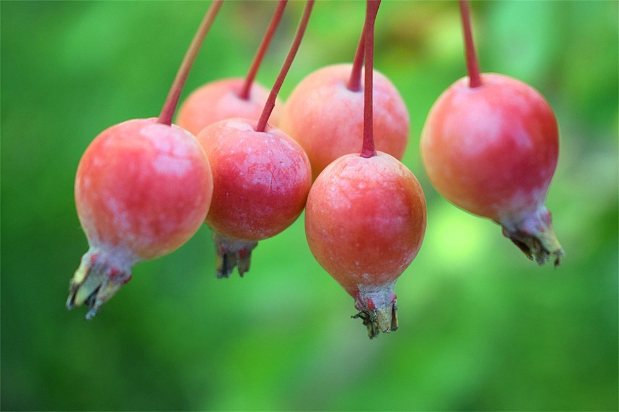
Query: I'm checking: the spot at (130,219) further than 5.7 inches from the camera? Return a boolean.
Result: False
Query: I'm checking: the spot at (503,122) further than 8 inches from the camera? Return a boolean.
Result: False
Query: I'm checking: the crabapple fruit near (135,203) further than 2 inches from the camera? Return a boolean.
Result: True
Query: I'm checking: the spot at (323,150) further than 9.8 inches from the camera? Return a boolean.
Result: False
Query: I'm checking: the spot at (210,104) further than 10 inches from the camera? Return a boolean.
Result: False
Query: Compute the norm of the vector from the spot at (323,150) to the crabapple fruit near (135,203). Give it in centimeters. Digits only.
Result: 2.8
